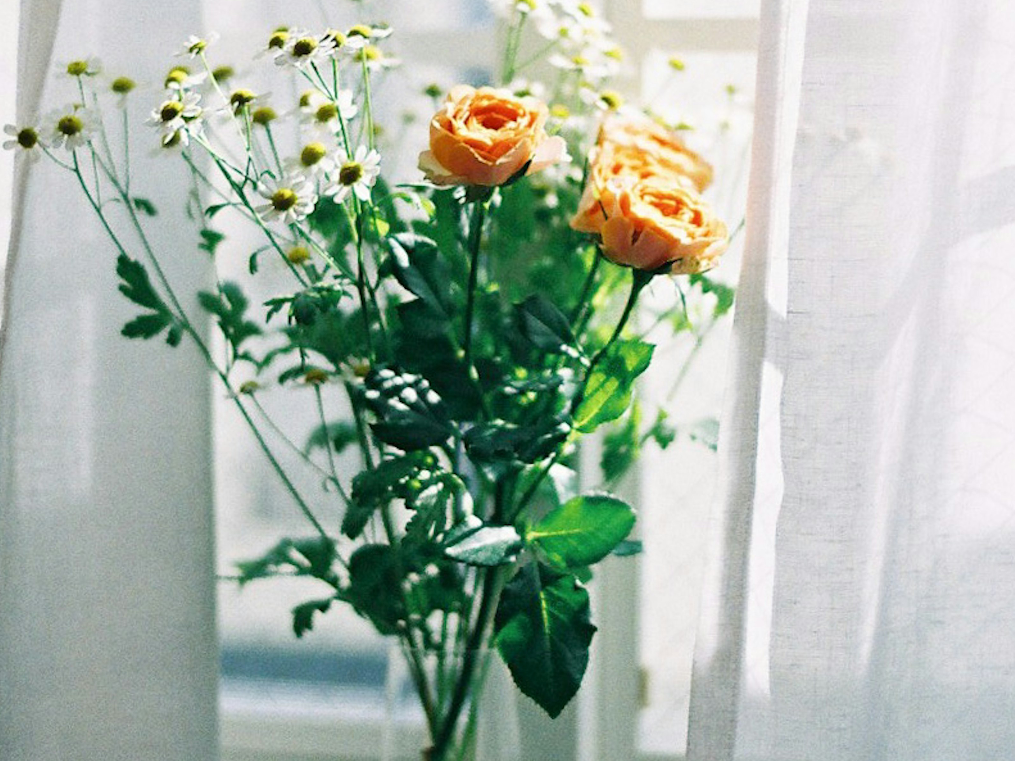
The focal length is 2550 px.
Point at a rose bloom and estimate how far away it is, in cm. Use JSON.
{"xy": [652, 222], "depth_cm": 101.5}
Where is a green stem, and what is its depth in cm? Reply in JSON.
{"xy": [581, 393], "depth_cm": 105.7}
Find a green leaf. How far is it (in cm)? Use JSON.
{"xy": [544, 634], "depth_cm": 103.2}
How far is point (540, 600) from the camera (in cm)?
103.6
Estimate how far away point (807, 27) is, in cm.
106.5
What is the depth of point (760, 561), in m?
1.053
